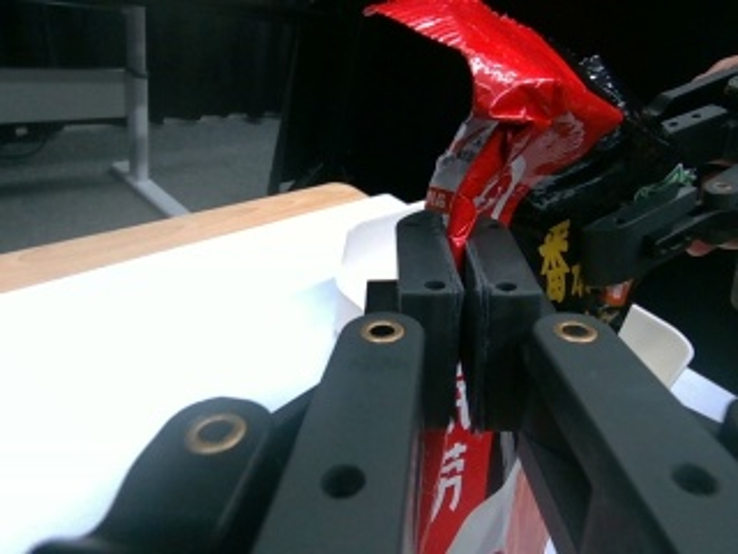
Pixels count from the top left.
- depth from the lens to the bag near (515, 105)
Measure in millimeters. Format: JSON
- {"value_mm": 98}
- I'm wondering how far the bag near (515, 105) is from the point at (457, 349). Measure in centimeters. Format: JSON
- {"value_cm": 5.1}
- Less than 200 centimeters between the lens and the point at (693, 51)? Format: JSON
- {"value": true}
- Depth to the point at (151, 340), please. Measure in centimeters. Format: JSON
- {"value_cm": 35.9}
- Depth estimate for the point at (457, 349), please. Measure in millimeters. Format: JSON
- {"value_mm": 87}
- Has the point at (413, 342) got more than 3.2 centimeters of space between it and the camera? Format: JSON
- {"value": true}
